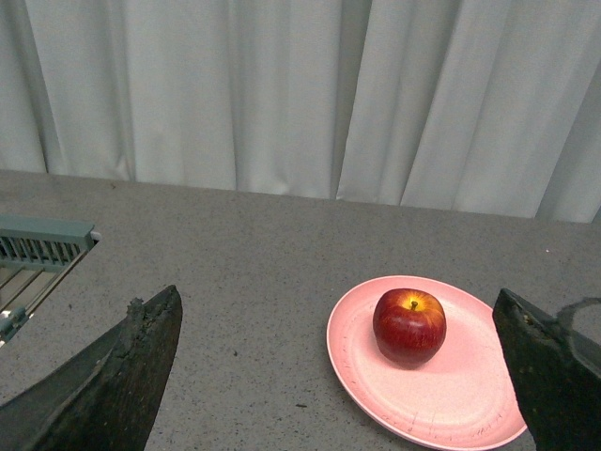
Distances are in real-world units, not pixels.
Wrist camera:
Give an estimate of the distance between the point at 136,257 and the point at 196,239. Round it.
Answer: About 9 cm.
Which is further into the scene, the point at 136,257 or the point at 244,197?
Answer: The point at 244,197.
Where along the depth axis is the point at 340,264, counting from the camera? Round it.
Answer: About 57 cm.
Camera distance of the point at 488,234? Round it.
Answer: About 68 cm.
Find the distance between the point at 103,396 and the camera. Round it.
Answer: About 7 cm.
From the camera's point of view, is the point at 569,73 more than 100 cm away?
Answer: No.
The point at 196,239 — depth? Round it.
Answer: About 61 cm.
